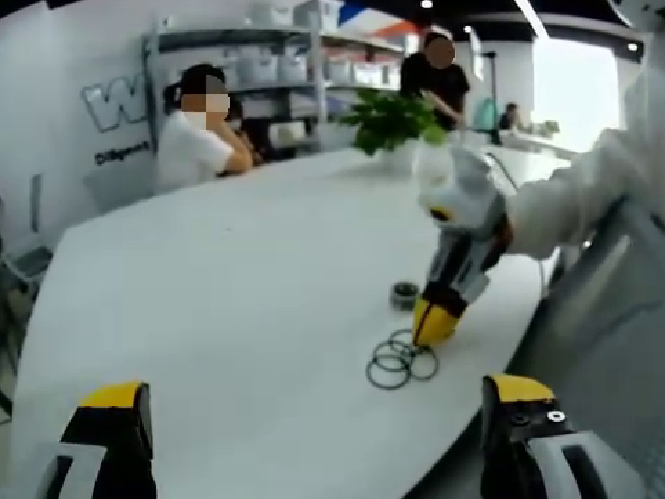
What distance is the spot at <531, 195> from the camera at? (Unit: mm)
276

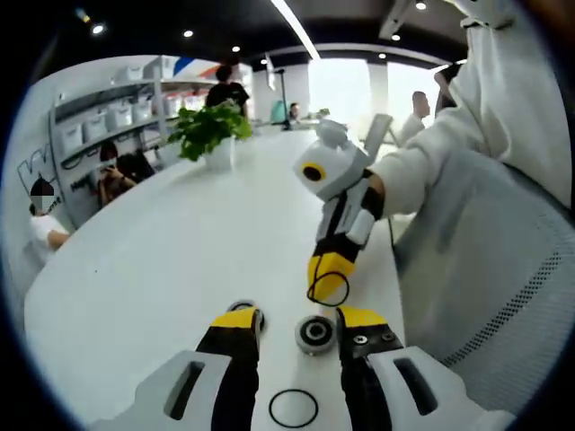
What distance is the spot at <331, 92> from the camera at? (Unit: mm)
4005

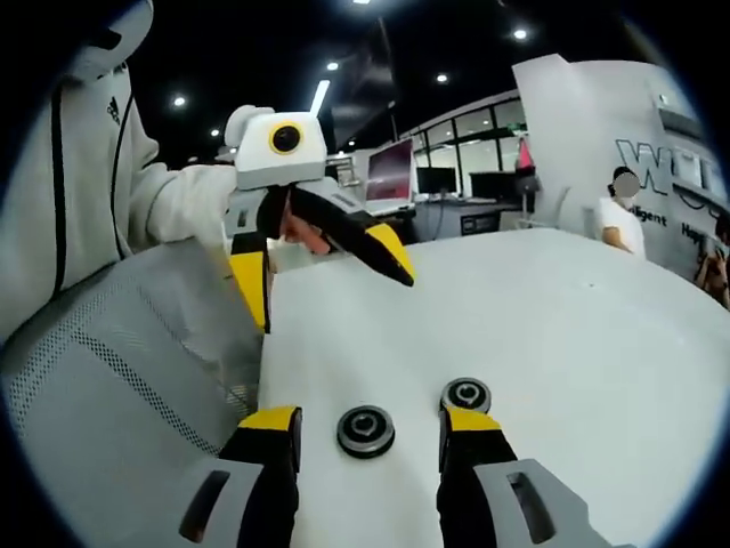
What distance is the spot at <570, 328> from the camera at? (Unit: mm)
236

